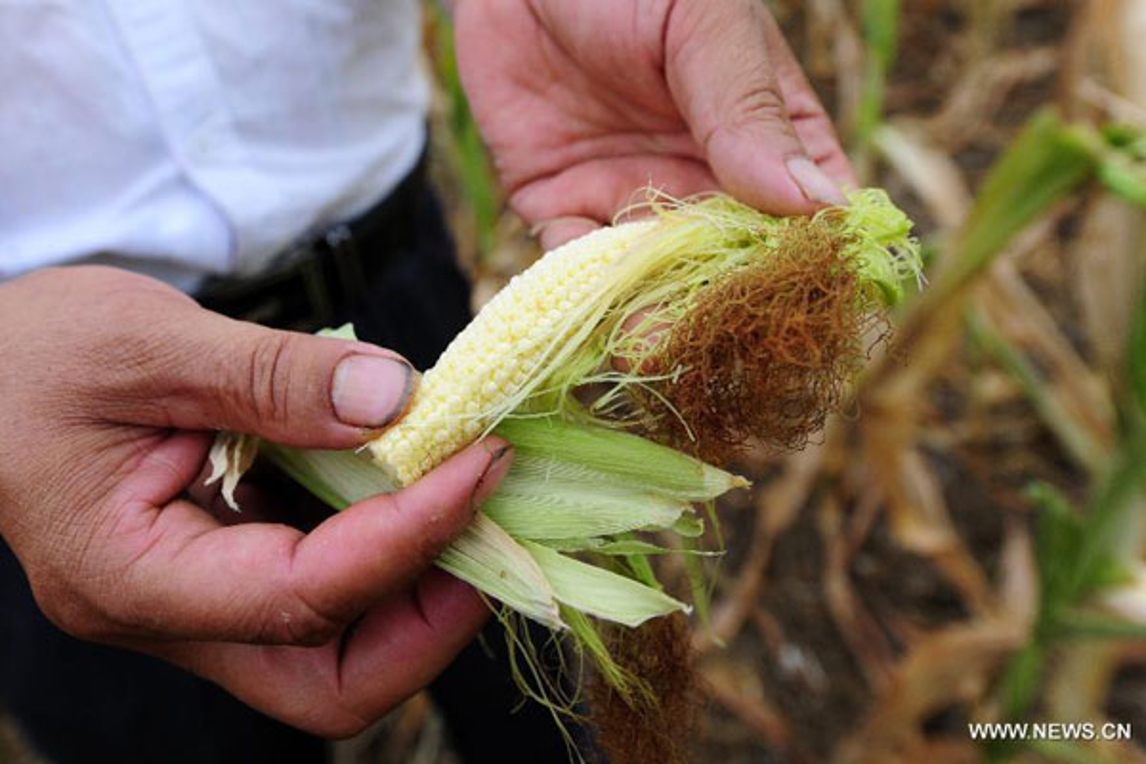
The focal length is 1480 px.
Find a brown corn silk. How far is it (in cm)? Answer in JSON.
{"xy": [763, 350], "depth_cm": 36.4}
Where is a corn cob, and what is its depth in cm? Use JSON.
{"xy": [499, 352], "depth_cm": 36.5}
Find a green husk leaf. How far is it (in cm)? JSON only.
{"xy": [614, 459], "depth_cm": 37.3}
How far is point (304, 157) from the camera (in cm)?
45.6
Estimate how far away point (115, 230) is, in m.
0.424
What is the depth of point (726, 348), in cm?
36.6
